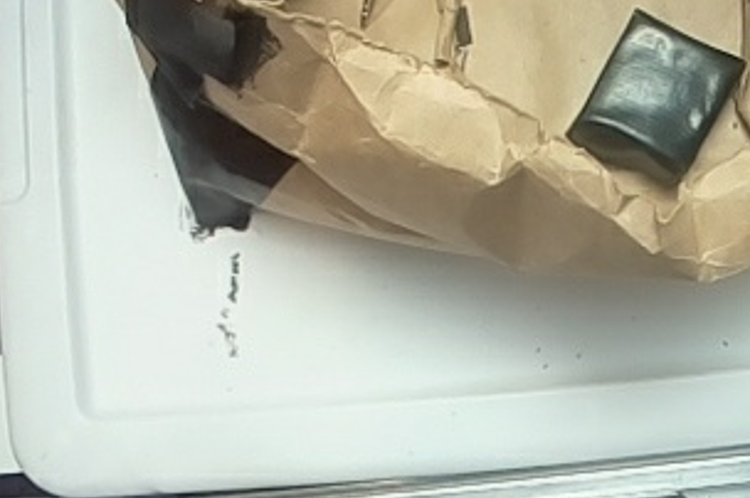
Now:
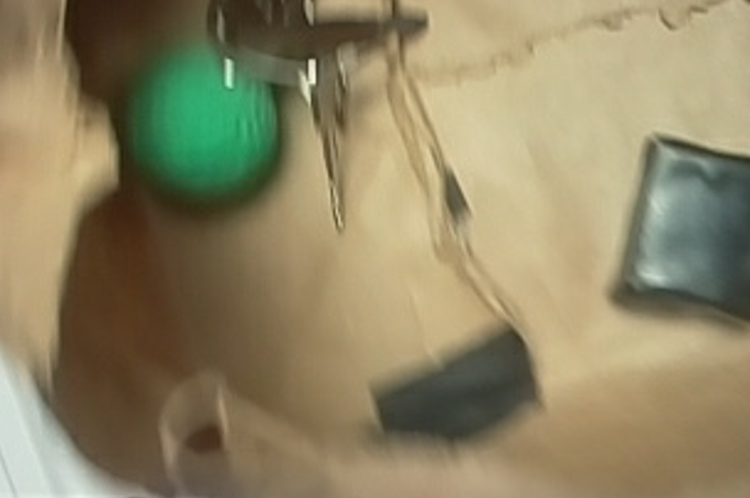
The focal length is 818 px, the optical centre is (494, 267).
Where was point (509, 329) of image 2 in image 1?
hidden
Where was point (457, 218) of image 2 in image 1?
[460, 42]
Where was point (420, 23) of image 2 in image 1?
out of view
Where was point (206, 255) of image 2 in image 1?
hidden
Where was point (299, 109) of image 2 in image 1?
out of view
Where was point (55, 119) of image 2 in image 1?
out of view
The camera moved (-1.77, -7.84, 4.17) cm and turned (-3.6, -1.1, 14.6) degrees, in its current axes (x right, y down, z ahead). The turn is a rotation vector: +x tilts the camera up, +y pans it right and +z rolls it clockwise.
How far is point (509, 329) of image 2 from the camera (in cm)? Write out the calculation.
In image 1: hidden, so can't triangulate
Depth ≈ 24.5 cm
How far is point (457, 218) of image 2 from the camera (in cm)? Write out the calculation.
In image 1: (460, 42)
Lens distortion: small
With the camera's turn undone = (460, 42) rotated by (3.6, 1.1, -14.6) degrees = (412, 1)
Disparity in y = 1 - 218 = -217 px
Pixels from centre = 1 - 267 = -266 px
Depth = (focal length · move down - pixels from centre · move ahead) / disparity = (818 · (-7.84) - (-266) · 4.17) / (-217) = (-6413.12 - (-1109.22)) / (-217) = -5303.9 / (-217) = 24.4 cm
